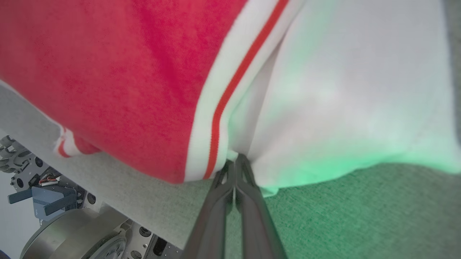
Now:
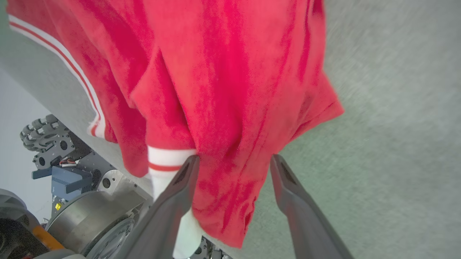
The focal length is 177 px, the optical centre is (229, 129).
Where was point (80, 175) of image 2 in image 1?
[62, 193]
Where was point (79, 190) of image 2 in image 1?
[62, 209]
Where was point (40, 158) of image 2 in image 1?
[18, 179]
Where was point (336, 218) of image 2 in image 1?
[403, 200]
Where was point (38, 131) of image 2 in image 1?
[8, 149]
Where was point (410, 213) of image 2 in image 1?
out of view
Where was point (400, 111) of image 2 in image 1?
out of view
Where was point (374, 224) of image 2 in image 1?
out of view
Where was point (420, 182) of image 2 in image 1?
out of view
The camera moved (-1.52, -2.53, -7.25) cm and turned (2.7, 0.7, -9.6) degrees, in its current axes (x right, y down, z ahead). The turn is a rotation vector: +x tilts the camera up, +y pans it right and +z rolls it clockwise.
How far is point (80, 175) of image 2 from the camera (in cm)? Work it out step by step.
In image 1: (62, 193)
Lens distortion: too large to triangulate
Depth ~ 42.6 cm
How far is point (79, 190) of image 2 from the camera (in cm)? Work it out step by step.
In image 1: (62, 209)
Lens distortion: too large to triangulate
Depth ~ 42.6 cm
